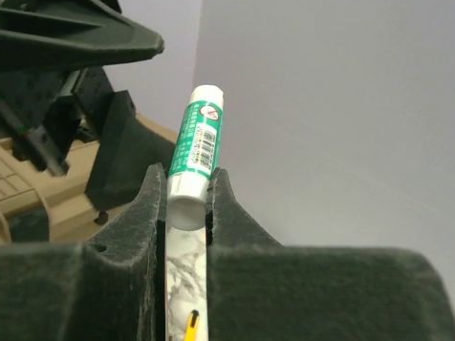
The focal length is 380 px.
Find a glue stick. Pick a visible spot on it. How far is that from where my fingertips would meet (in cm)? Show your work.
Where the fingertips would meet: pixel (195, 178), depth ≈ 14.9 cm
Glue stick: pixel (195, 155), depth ≈ 14.5 cm
Forward = object depth − fingertip depth = 14.5 − 14.9 = -0.4 cm
Right of the fingertips ≈ 0.0 cm
Down from the fingertips ≈ -0.9 cm
Distance = √(forward² + right² + down²) = √((-0.4)² + 0.0² + (-0.9)²) = 1.0 cm
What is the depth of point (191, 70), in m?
0.96
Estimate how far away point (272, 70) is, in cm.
78.1
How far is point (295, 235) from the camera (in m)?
0.80
